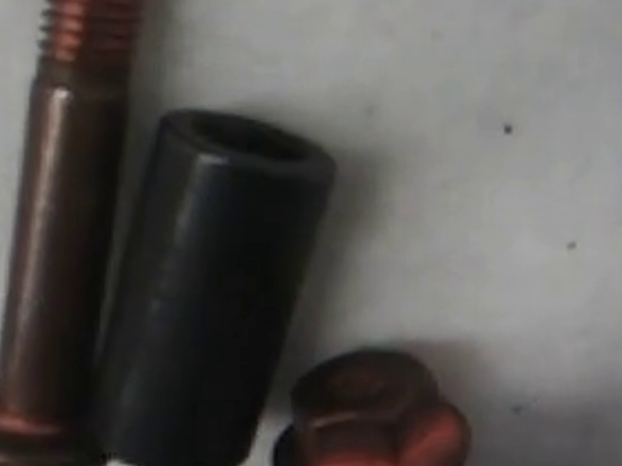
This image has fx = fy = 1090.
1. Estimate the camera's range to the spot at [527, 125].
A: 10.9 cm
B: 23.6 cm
A
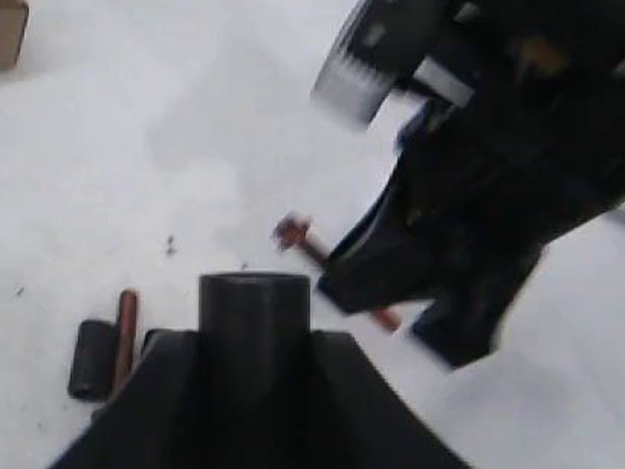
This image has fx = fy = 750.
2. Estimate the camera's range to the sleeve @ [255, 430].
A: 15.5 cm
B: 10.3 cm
B
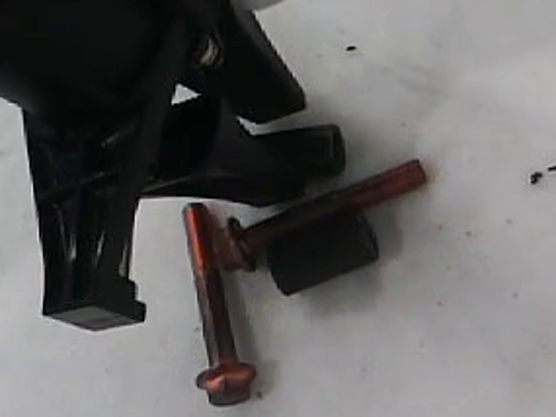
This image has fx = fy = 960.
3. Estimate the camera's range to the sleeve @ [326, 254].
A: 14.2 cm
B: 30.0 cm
B
